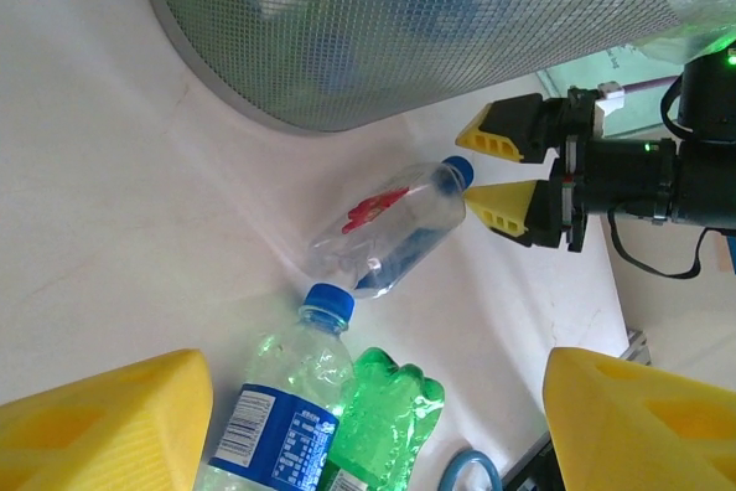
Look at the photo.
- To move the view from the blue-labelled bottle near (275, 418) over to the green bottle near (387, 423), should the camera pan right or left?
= right
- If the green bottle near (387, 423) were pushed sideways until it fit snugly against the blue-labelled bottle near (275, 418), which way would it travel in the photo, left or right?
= left
